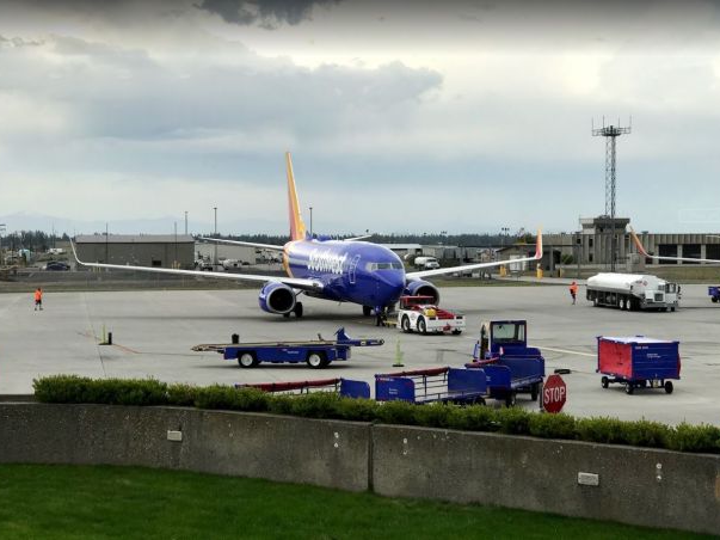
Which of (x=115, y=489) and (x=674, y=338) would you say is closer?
(x=115, y=489)

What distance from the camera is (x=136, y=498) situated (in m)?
21.7

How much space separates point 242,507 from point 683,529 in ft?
29.2

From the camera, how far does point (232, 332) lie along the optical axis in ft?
204

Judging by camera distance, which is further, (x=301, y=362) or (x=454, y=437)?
(x=301, y=362)

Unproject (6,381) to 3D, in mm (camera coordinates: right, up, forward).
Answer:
(-13869, -4383, 38673)

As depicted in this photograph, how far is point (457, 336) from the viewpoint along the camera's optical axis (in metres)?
58.1

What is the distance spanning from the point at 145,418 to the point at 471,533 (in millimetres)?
9617

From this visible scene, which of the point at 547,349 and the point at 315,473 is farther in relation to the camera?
the point at 547,349

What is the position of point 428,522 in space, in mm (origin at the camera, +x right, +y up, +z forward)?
(1376, -5108, 19996)

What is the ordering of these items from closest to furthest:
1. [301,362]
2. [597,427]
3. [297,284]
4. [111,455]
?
[597,427], [111,455], [301,362], [297,284]

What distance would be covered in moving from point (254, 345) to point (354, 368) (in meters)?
4.51

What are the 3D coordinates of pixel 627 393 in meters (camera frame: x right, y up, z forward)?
(9.68, -4.48, 35.86)

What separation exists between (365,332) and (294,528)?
40506 mm

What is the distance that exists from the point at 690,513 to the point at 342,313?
56.9 m

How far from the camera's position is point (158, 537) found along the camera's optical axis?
1897 cm

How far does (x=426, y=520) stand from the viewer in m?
20.2

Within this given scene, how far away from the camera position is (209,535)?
1901 centimetres

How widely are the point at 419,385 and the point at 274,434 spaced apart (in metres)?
12.4

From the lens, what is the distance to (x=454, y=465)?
70.8 ft

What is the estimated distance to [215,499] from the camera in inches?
852

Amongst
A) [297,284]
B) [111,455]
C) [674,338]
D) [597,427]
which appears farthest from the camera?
[297,284]

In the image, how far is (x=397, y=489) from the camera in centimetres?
2205
